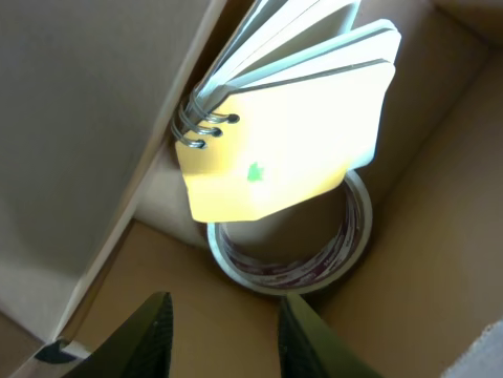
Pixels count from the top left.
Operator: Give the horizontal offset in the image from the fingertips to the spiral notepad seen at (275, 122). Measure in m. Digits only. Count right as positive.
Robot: +0.019
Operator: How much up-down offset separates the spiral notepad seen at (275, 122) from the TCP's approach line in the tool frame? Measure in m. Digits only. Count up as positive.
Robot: +0.041
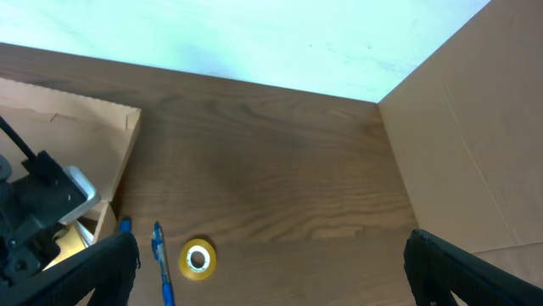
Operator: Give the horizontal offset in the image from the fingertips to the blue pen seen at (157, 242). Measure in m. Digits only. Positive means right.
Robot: -0.169
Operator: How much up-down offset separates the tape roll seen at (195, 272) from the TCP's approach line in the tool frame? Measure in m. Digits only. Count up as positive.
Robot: -0.255
